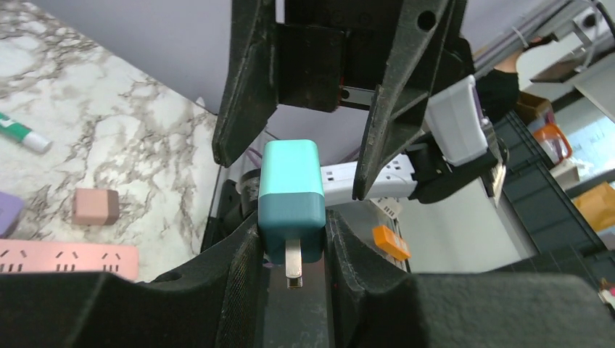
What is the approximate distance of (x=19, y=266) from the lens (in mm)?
302

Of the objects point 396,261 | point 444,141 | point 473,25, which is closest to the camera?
point 444,141

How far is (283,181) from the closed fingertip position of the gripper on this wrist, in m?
0.027

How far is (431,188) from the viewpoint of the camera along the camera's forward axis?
46.9 cm

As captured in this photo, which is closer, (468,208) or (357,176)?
(357,176)

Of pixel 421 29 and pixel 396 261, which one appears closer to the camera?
pixel 421 29

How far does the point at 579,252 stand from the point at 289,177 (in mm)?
2324

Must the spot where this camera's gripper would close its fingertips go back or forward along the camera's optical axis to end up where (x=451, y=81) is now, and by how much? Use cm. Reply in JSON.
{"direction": "forward", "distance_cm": 12.8}

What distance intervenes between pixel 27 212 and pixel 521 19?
81.2 centimetres

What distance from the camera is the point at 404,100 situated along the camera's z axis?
15.6 cm

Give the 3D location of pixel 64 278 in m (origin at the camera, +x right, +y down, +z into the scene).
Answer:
(-0.027, 0.011, 0.033)

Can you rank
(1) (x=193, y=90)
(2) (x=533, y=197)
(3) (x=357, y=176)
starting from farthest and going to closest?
(2) (x=533, y=197), (1) (x=193, y=90), (3) (x=357, y=176)

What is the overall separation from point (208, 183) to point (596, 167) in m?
2.703

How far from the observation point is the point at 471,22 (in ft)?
1.935

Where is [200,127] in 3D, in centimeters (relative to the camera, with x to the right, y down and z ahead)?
(-21.6, -10.0, 61.8)

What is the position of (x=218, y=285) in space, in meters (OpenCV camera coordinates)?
(-0.020, 0.023, 0.067)

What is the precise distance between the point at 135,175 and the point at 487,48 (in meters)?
0.675

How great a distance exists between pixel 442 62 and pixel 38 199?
0.457m

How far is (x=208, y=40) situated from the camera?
598 millimetres

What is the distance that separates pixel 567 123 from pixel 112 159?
306.1 cm

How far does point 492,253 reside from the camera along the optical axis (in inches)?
85.62

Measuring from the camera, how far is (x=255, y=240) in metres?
0.110

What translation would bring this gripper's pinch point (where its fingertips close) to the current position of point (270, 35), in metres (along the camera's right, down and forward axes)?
(-0.014, -0.094, 0.018)

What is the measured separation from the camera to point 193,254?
467mm

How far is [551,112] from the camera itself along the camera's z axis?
235.4 centimetres

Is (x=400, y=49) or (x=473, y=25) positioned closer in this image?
(x=400, y=49)

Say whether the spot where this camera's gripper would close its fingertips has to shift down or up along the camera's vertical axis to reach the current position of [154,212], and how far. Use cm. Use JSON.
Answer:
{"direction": "down", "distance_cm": 3.1}
